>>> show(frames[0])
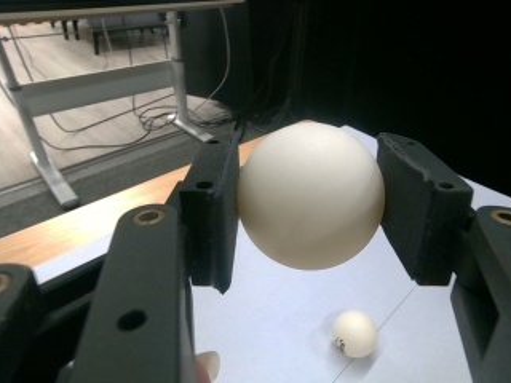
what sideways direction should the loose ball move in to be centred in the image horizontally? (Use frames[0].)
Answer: left
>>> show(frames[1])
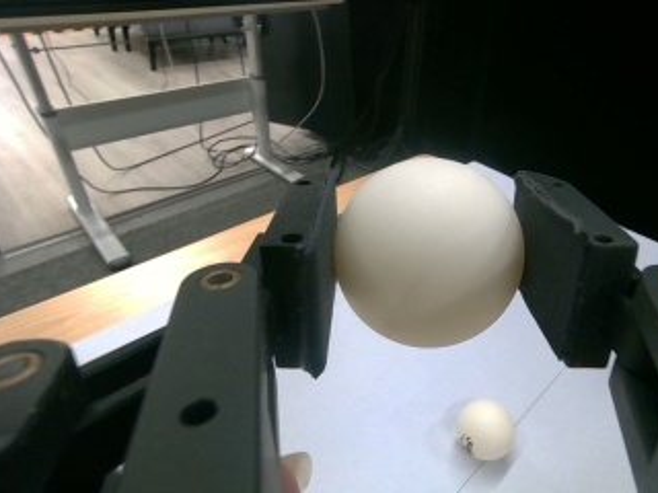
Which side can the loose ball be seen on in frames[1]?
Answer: right
